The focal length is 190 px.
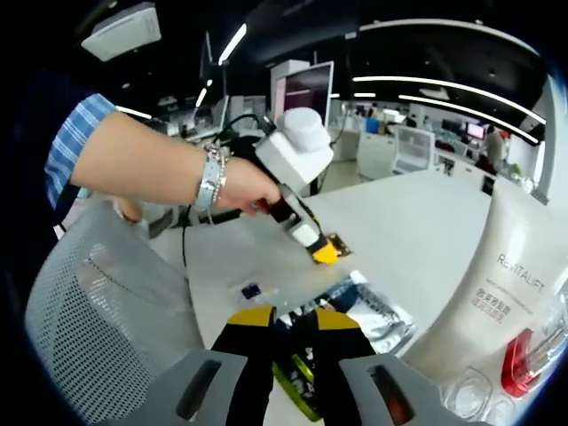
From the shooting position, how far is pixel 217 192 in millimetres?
165

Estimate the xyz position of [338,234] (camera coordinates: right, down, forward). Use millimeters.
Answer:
(78, 23, 331)

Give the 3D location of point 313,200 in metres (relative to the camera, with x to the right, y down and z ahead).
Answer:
(0.045, -0.054, 0.457)

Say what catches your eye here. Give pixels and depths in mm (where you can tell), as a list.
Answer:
- grey mesh chair (97,311)
- gold sachet (339,240): 315 mm
- red cap (524,364)
- tall white Revitalift tube (506,275)

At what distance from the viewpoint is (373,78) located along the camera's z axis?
353.6 cm

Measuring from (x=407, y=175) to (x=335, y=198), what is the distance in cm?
45.7

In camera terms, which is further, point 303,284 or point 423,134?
point 423,134

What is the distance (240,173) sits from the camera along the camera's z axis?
0.581 feet

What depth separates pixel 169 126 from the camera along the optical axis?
3.23 m

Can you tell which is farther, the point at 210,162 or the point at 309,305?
the point at 309,305

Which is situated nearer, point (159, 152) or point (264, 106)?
point (159, 152)

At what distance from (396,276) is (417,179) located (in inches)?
23.33

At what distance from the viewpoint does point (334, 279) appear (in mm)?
243

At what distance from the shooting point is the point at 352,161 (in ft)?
12.04

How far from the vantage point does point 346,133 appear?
3.25m

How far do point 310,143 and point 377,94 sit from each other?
547.2 cm

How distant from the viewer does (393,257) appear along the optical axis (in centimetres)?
27.2

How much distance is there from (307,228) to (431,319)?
199 mm
